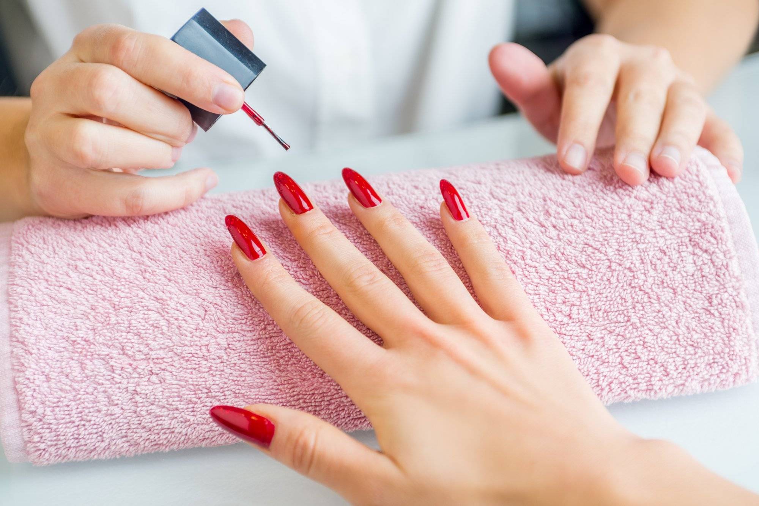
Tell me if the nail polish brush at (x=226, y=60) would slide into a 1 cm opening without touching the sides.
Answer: No
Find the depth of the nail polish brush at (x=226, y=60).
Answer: Approx. 24 cm
